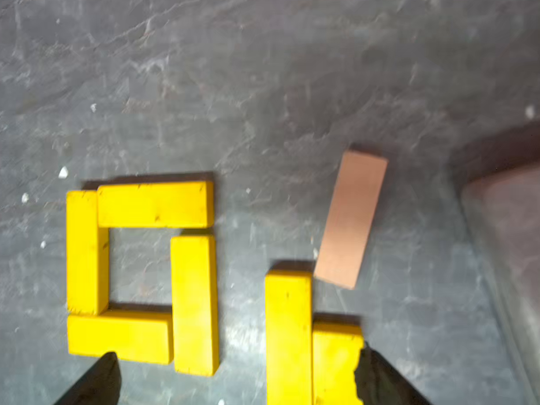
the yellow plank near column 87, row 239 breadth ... 3.4 cm.
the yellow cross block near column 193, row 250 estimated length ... 9.3 cm.
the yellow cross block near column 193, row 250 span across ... 3.3 cm.
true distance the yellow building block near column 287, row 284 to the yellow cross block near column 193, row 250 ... 6.8 cm.
